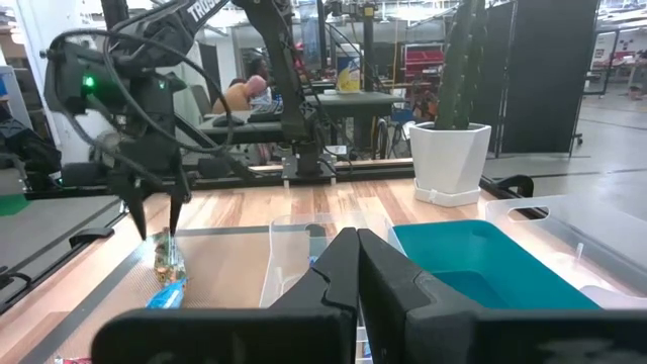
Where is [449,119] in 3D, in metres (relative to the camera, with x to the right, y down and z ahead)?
(0.229, -0.115, 0.596)

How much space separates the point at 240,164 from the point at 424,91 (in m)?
2.908

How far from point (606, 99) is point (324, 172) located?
478.6 cm

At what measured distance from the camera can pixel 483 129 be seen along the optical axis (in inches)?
23.12

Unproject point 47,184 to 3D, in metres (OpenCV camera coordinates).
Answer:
(-0.620, 0.003, 0.731)

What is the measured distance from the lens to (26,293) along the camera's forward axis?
405mm

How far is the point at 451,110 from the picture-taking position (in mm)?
591

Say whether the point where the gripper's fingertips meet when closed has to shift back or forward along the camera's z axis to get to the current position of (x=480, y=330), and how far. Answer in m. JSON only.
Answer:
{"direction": "back", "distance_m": 0.073}

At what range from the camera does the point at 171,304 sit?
1.069 feet

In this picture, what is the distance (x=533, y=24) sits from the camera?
3147 millimetres

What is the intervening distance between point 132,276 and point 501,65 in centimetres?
375.2

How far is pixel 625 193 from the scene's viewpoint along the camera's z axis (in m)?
2.606

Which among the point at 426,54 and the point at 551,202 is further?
the point at 426,54

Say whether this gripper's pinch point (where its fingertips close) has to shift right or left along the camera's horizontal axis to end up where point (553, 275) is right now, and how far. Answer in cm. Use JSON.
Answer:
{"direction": "right", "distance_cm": 19.9}

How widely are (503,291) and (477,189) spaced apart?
303mm

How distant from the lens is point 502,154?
3522 millimetres

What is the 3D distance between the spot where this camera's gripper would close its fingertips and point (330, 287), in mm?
45

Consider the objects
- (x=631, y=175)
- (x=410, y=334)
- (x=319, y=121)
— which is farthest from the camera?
(x=631, y=175)

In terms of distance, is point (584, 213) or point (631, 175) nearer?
point (584, 213)

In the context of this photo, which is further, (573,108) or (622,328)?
(573,108)

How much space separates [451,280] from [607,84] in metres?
4.918

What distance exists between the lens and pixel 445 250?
406 mm

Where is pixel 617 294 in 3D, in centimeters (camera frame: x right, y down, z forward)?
(31.8, 12.1, 35.3)

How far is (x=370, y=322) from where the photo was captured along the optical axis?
8.4 centimetres

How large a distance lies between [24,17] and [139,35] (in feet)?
10.751

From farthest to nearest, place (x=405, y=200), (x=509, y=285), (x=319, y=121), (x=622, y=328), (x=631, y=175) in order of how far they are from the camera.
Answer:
(x=631, y=175) > (x=319, y=121) > (x=405, y=200) > (x=509, y=285) > (x=622, y=328)

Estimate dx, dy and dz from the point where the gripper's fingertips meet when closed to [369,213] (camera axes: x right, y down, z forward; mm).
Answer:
(72, 36, 480)
